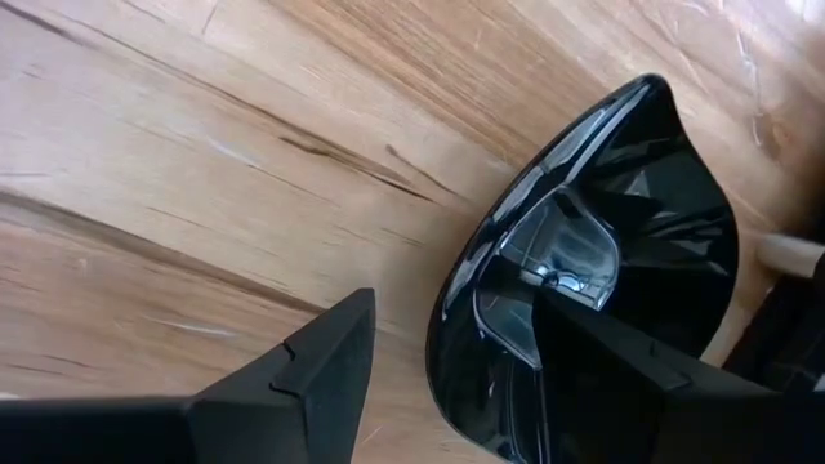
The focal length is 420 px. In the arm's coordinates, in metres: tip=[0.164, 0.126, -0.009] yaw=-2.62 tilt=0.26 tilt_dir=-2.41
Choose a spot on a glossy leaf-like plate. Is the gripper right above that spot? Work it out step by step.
Glossy leaf-like plate: at (606, 258)
Going straight down, the gripper lands at: (460, 302)
Offset right in the picture ~ 0.037 m
Offset up in the picture ~ 0.011 m
Picture right, in the arm's axes = (cos(yaw), sin(yaw)) = (cos(-2.62), sin(-2.62)) = (-0.867, -0.498)
Picture up, in the arm's axes = (-sin(yaw), cos(yaw)) = (0.498, -0.867)
Move = offset right * picture right + offset up * picture up = 0.037 * (-0.867, -0.498) + 0.011 * (0.498, -0.867) = (-0.027, -0.028) m
New position = tip + move = (0.164, 0.126) + (-0.027, -0.028) = (0.137, 0.098) m
Length of the move = sqrt((-0.027)**2 + (-0.028)**2) = 0.039 m
Lined up (within 0.02 m)? 0.039 >= 0.02, so no
